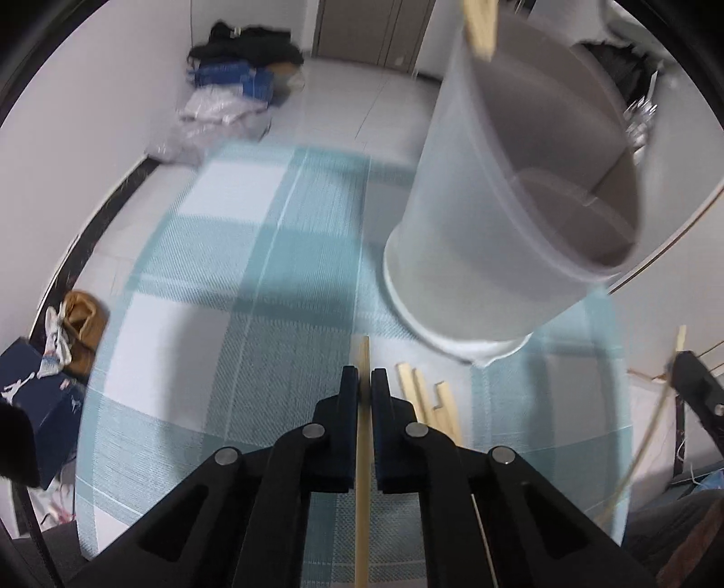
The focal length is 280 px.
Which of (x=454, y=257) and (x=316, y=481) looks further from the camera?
(x=454, y=257)

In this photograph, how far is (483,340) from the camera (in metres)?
0.14

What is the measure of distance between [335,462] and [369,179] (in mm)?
223

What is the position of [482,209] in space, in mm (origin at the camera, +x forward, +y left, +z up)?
(79, -39, 32)

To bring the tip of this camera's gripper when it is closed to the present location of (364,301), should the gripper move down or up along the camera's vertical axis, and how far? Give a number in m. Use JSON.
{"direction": "up", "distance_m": 0.039}

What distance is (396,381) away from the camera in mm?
152

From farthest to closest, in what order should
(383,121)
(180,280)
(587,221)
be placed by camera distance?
(383,121), (180,280), (587,221)

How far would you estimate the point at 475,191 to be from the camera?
0.255ft

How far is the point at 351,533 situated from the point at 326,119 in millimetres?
1369

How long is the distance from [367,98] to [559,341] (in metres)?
1.61

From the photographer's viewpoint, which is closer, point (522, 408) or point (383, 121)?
point (522, 408)

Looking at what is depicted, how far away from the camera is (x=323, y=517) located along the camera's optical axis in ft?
0.36

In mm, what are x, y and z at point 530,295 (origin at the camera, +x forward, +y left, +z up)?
(95, -66, 5)

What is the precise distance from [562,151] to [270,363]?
187 millimetres

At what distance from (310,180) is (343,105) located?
1.33 metres

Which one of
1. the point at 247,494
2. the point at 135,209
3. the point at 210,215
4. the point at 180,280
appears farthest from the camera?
the point at 135,209

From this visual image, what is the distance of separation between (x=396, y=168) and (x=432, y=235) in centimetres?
17.1

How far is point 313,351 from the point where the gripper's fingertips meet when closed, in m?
0.04

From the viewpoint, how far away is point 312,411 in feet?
0.45

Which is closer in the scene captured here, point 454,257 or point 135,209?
point 454,257

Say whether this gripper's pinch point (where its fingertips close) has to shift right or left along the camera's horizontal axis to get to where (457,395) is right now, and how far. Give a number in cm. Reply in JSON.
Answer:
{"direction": "right", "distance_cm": 5.7}

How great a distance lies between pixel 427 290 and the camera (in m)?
0.13

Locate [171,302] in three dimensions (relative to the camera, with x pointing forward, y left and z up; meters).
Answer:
(0.145, 0.118, 0.004)

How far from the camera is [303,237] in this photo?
185 mm

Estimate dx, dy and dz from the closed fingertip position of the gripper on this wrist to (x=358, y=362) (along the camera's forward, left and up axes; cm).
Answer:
(1.9, 0.1, 0.5)

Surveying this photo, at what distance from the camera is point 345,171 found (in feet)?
0.74

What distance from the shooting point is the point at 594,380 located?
6.88 inches
